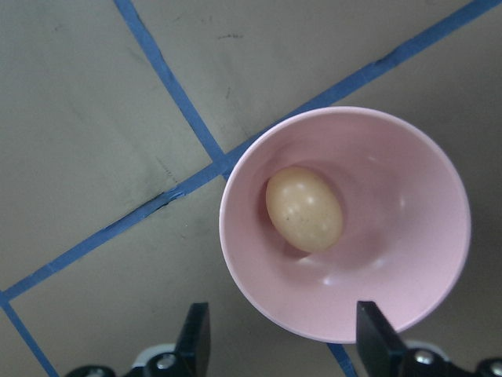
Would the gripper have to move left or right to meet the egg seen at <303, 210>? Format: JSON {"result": "right"}
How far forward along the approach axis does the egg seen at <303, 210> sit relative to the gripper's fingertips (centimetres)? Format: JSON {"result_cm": 7.0}
